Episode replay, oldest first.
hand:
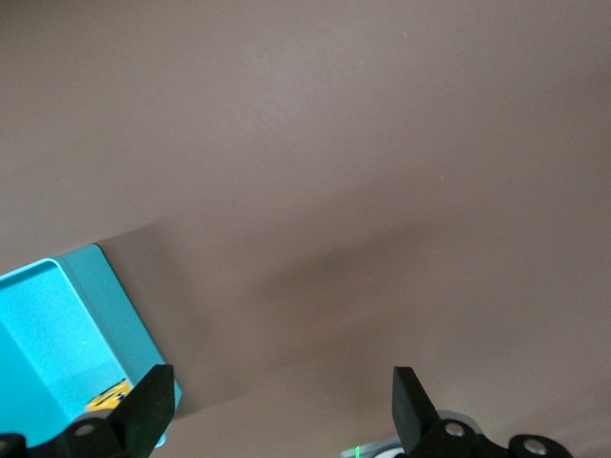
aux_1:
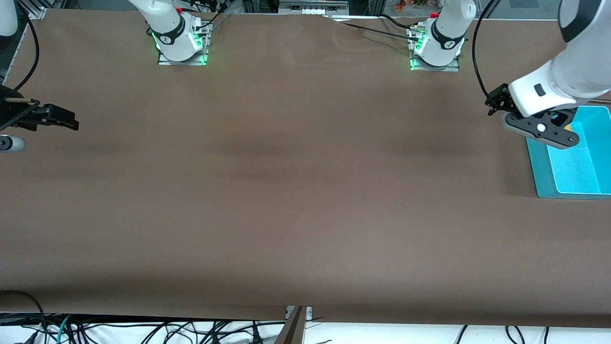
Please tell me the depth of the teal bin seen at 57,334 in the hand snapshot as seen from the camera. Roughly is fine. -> 616 mm
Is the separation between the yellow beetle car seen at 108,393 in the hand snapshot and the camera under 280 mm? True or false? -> false
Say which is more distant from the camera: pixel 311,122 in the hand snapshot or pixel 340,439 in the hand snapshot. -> pixel 340,439 in the hand snapshot
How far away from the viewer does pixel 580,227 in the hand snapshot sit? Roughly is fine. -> 543 mm
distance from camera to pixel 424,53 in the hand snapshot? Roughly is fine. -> 490 mm
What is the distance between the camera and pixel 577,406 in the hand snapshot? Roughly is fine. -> 624 mm
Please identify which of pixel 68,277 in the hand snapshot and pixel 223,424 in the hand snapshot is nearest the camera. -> pixel 68,277 in the hand snapshot
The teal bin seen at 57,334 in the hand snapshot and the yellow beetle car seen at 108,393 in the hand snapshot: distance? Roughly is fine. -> 132 mm
